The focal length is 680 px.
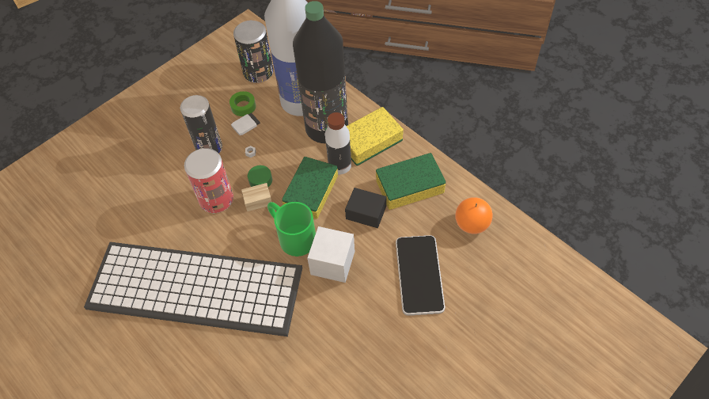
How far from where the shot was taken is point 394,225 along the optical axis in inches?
48.95

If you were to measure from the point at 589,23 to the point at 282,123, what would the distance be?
1463mm

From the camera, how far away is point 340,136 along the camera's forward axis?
1.219 m

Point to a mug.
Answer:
(293,223)

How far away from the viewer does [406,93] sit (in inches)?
87.54

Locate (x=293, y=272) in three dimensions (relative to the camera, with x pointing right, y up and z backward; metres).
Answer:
(-0.106, -0.128, -1.178)

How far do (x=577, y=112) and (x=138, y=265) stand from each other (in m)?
1.510

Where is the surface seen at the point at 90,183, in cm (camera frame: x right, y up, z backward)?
(-51.5, 3.2, -131.7)

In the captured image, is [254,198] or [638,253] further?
[638,253]

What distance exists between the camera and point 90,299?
1.167 m

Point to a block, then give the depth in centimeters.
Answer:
[331, 254], 114.2 centimeters

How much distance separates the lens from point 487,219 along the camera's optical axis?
118.7cm

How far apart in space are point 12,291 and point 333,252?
0.577 metres

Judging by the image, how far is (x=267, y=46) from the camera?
4.533 feet

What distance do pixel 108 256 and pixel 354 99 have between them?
1.893 ft

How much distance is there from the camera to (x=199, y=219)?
4.146 ft

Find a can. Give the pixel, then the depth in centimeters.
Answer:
(201, 123), 124.8 centimeters

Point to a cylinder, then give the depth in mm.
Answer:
[259,176], 1287 mm

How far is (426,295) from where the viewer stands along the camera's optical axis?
3.793 feet

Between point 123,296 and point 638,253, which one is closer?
point 123,296

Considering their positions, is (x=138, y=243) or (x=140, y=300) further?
(x=138, y=243)
